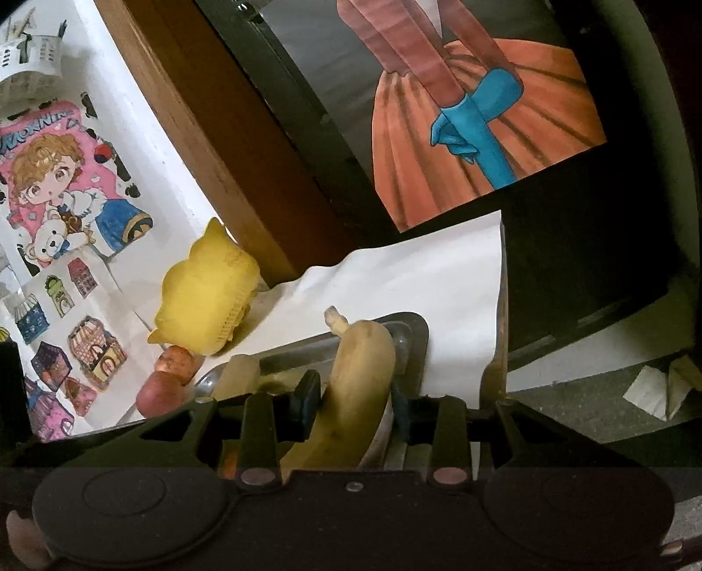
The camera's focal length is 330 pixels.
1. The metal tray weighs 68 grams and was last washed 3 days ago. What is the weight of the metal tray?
The metal tray weighs 68 grams.
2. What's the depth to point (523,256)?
28.9in from the camera.
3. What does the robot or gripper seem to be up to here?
It seems to be reaching its gripper toward the curved yellow fruit on the metal tray, perhaps to pick it up.
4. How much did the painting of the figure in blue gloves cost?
I can't tell what the painting cost from a photo.
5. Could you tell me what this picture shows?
A dark gripper is in front of a metal tray holding a banana-like fruit, with round reddish items and a yellow basket-like object nearby, colorful cartoon stickers on the wall, and a painting of a figure in an orange skirt and blue gloves behind.
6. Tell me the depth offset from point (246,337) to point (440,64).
Close to 2.9in.
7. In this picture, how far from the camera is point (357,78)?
22.5in, roughly.
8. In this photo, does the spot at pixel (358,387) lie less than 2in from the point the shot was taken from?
no
